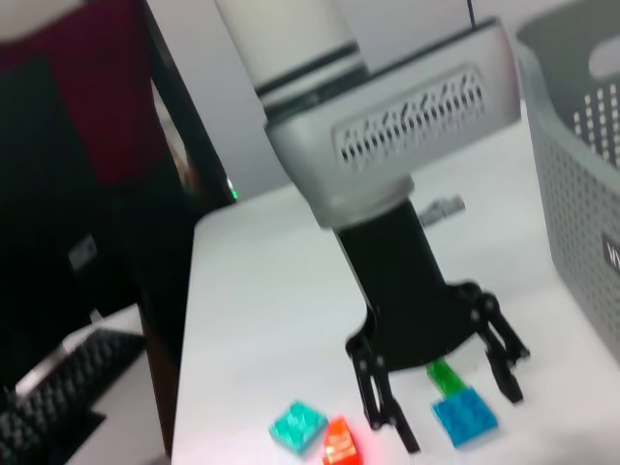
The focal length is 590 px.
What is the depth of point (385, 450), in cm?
38.0
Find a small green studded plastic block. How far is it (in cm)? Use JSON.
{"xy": [300, 425], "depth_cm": 40.4}
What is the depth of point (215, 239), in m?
0.685
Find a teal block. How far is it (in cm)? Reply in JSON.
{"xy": [463, 414], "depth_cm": 37.2}
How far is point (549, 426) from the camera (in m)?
0.356
